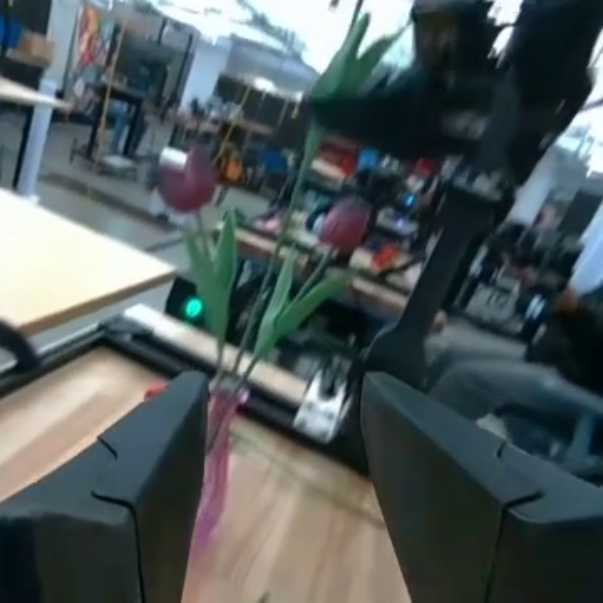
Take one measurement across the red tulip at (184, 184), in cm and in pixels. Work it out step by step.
Real span ~ 4.5 cm
Edges: (163, 197), (214, 167)
Apparent span = sqrt((214 - 163)**2 + (197 - 167)**2) = 59 px
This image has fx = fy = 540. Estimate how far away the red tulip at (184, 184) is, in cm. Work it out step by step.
Depth = focal length * real span / apparent span = 540 * 4.5 / 59 = 41.2 cm
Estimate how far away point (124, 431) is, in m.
0.077
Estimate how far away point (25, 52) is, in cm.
450.4
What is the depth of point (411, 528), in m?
0.083
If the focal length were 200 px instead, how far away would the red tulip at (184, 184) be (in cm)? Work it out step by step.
Depth = focal length * real span / apparent span = 200 * 4.5 / 59 = 15.3 cm
